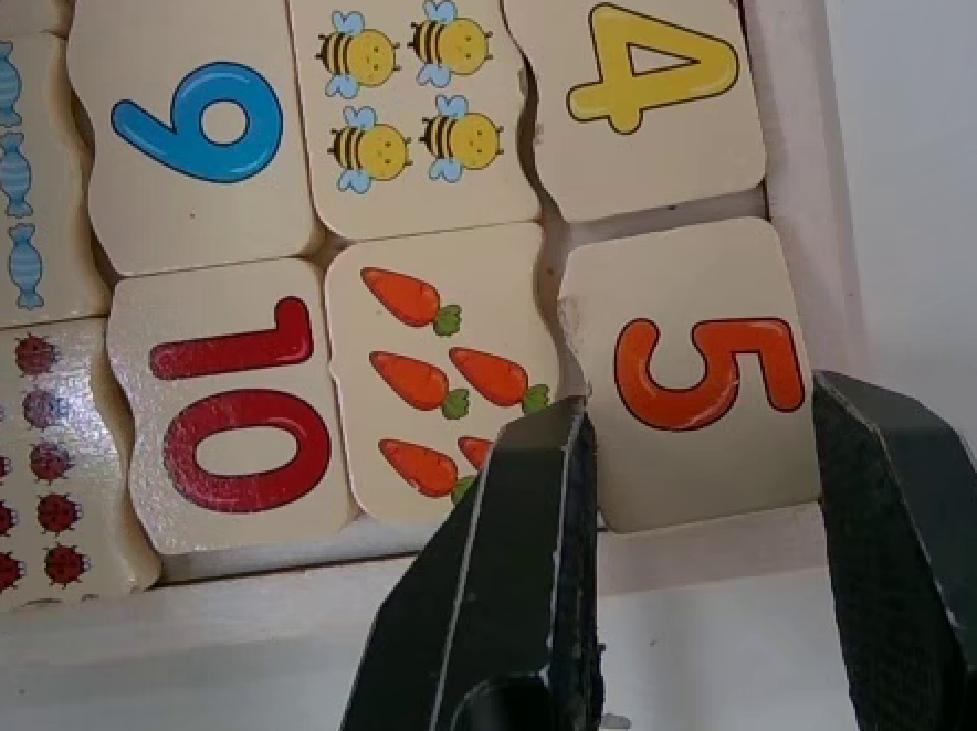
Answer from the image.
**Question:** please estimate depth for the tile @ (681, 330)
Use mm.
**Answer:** 102 mm

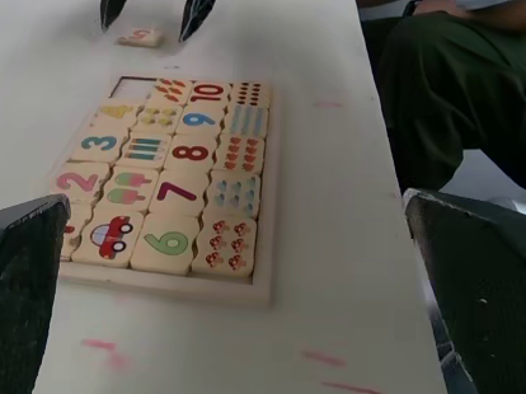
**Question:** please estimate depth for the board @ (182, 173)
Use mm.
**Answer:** 283 mm

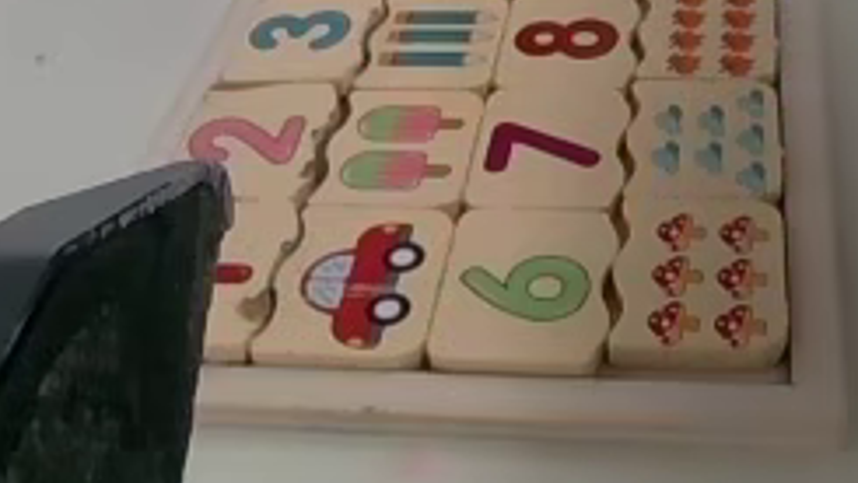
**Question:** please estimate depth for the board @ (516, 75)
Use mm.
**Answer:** 277 mm

